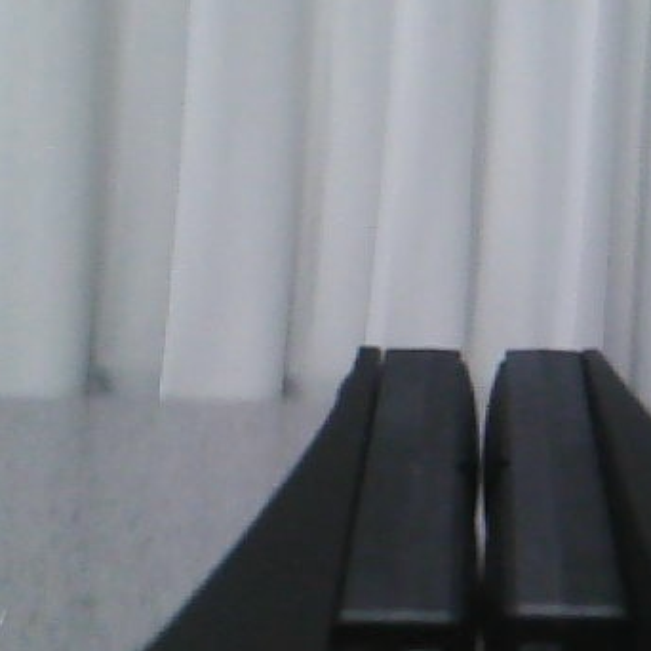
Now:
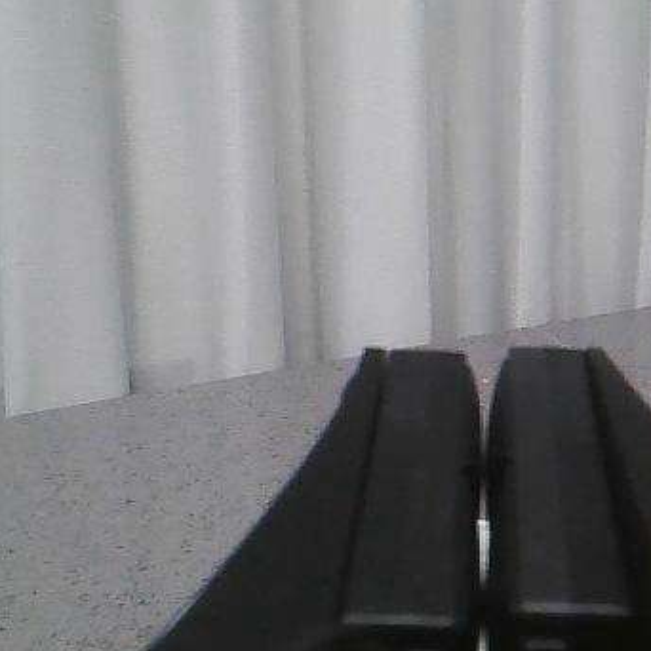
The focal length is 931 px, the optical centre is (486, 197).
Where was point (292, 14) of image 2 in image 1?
[643, 58]
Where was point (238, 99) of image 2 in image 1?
[588, 131]
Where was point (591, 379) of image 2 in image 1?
on the gripper
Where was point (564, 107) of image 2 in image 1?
out of view
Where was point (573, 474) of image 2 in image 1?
on the gripper
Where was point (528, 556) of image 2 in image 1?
on the gripper
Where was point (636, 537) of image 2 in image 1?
on the gripper
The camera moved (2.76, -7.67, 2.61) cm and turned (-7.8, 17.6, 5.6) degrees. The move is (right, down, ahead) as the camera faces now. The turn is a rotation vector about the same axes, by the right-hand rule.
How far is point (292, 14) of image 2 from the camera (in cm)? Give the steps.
Same point in image 1: (643, 58)
Lens distortion: small
Corrected for the turn = (643, 58) rotated by (7.8, -17.6, -5.6) degrees = (334, -76)
Parallax in y = -76 - 14 = -90 px
Pixels from centre = -76 - 197 = -273 px
Depth = (focal length · move down - pixels from centre · move ahead) / parallax = (931 · (-7.67) - (-273) · 2.61) / (-90) = (-7140.77 - (-712.53)) / (-90) = -6428.24 / (-90) = 71.4 cm
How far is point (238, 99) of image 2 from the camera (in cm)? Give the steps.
Same point in image 1: (588, 131)
Lens distortion: small
Corrected for the turn = (588, 131) rotated by (7.8, -17.6, -5.6) degrees = (285, 3)
Parallax in y = 3 - 99 = -96 px
Pixels from centre = 3 - 197 = -194 px
Depth = (focal length · move down - pixels from centre · move ahead) / parallax = (931 · (-7.67) - (-194) · 2.61) / (-96) = (-7140.77 - (-506.34)) / (-96) = -6634.43 / (-96) = 69.1 cm
